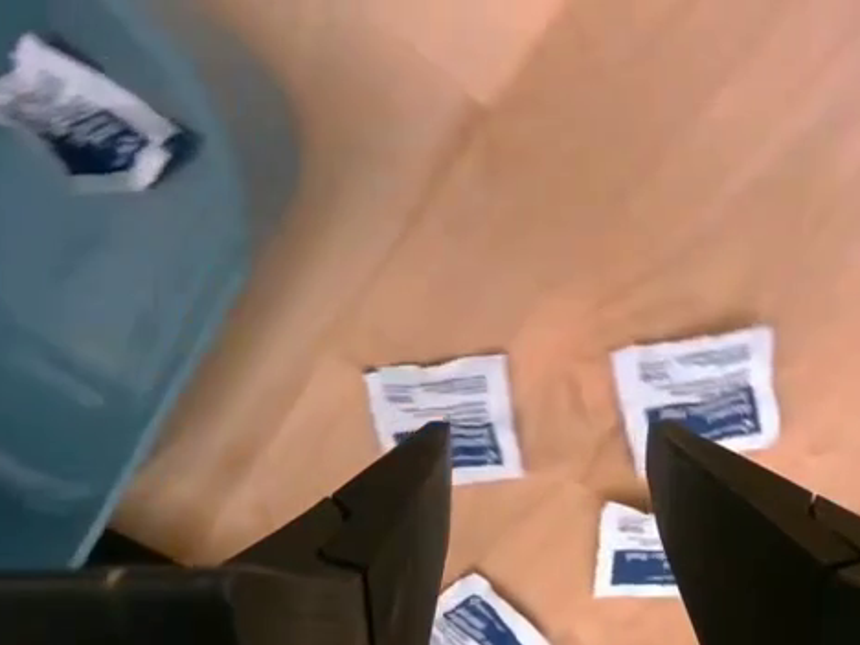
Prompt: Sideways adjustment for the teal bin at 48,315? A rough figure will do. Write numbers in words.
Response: left: six inches

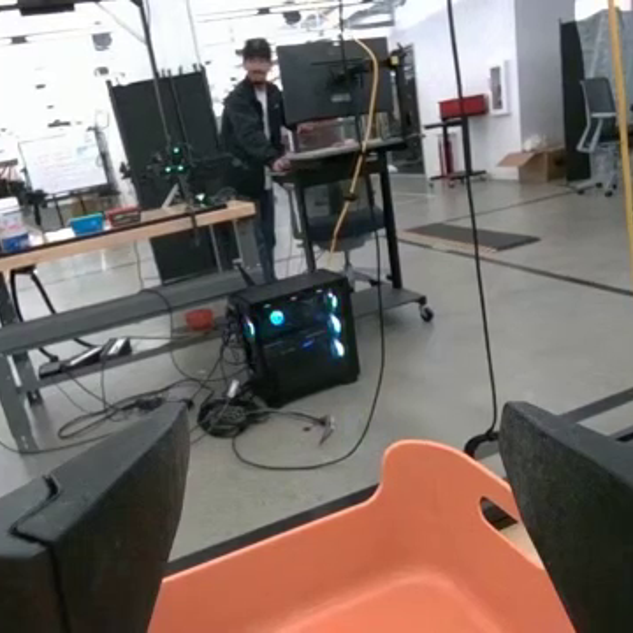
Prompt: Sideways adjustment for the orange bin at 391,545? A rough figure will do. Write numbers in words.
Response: right: two inches

